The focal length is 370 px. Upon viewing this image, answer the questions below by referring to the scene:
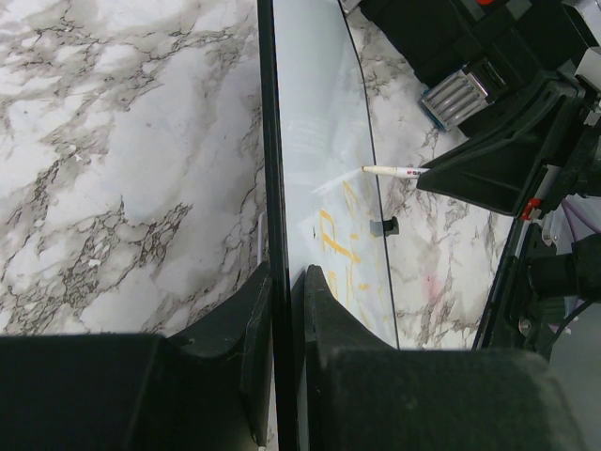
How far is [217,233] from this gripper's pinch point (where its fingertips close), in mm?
202

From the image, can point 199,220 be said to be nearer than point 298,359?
No

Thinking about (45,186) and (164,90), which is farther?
(164,90)

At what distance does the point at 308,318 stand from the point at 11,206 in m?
0.275

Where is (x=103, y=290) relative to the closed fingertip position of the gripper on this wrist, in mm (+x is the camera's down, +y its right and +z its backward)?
(28, -147, -131)

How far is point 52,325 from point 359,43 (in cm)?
48.0

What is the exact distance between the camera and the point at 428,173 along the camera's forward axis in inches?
12.31

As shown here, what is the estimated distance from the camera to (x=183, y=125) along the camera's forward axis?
1.132ft

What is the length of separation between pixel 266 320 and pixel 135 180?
252mm

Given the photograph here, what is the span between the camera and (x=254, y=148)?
379mm

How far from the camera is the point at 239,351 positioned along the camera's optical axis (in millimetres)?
70

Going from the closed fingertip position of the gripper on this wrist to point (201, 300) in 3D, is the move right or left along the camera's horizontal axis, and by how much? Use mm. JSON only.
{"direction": "left", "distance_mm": 81}

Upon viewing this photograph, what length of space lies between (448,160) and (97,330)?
309 mm

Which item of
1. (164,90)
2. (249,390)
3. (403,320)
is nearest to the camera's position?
(249,390)

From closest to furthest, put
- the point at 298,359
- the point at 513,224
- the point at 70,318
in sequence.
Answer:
the point at 298,359 < the point at 70,318 < the point at 513,224

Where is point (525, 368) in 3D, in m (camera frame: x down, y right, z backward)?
(0.013, 0.020, -0.033)

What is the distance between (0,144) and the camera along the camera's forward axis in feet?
0.882

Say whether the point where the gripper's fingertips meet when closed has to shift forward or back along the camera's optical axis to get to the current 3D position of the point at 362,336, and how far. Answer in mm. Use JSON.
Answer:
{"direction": "back", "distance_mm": 68}

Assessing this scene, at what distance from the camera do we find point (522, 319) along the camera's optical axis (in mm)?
530

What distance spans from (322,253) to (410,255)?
12.36 inches

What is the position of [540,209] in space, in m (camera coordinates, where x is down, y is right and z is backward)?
(-0.015, 0.183, -0.280)

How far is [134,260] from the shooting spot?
29.6cm

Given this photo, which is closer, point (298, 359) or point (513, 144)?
point (298, 359)

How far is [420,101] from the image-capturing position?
54.1 cm

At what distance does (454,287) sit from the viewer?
485 mm

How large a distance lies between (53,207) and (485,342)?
51.7 centimetres

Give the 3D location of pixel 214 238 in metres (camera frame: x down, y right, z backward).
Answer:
(0.008, -0.080, -0.335)
